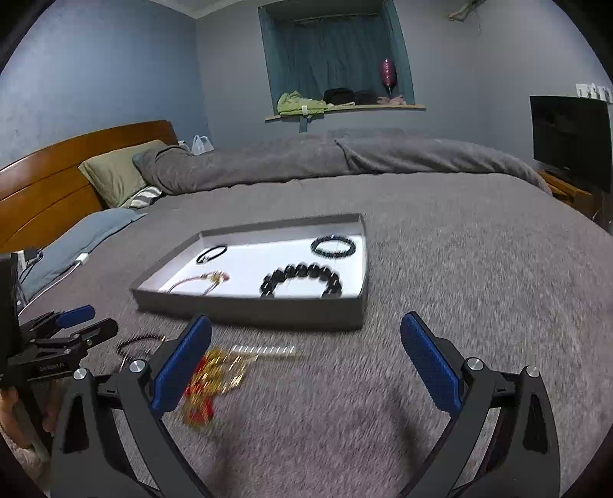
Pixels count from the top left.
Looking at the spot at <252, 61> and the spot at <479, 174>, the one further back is the spot at <252, 61>.
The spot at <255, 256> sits 1 ft from the camera.
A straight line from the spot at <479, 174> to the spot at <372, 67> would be 8 ft long.
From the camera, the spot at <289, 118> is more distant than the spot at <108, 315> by 6 ft.
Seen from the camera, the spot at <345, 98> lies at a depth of 6 ft.
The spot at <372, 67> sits 7 ft from the camera.
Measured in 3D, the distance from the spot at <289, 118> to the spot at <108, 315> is 8 ft.
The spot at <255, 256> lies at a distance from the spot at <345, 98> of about 7 ft.
